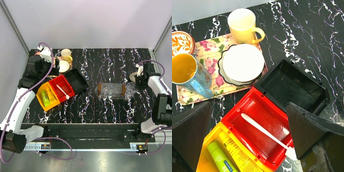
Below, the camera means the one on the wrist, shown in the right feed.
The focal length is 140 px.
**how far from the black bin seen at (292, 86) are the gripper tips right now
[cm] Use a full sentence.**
The black bin seen at (292, 86) is located 31.4 cm from the end effector's fingertips.

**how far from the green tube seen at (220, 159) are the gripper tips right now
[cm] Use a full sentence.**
The green tube seen at (220, 159) is located 27.3 cm from the end effector's fingertips.

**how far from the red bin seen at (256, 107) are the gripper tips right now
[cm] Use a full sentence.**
The red bin seen at (256, 107) is located 27.6 cm from the end effector's fingertips.

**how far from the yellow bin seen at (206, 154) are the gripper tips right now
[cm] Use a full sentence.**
The yellow bin seen at (206, 154) is located 31.0 cm from the end effector's fingertips.

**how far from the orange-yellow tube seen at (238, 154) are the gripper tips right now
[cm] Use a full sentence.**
The orange-yellow tube seen at (238, 154) is located 25.4 cm from the end effector's fingertips.

